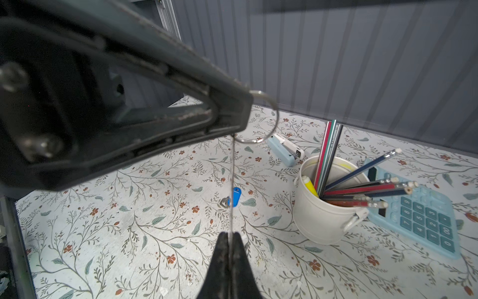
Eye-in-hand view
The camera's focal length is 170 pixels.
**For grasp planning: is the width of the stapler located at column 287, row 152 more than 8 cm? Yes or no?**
No.

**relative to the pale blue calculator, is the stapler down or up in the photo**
Up.

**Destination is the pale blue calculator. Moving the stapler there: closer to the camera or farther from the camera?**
Closer.

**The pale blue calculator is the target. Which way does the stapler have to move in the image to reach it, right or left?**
Right.

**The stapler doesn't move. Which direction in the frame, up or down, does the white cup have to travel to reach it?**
Up.

